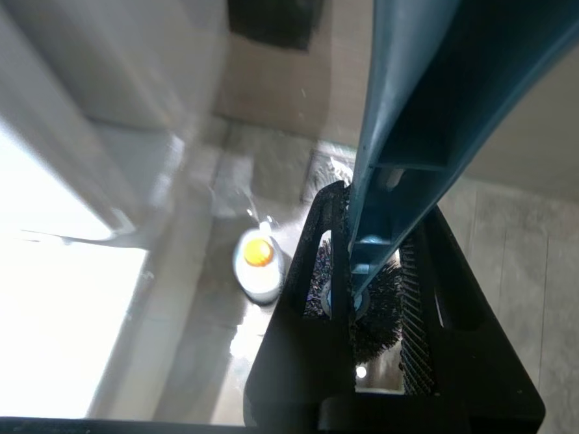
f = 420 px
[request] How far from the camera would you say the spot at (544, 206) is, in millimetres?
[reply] 730 mm.
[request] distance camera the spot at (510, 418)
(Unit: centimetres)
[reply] 6 cm.
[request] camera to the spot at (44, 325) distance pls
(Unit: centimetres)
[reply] 29 cm.
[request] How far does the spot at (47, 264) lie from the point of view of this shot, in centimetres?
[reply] 29 cm.
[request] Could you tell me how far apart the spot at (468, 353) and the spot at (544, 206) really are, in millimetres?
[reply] 796 mm.
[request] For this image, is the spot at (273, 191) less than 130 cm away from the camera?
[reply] Yes.
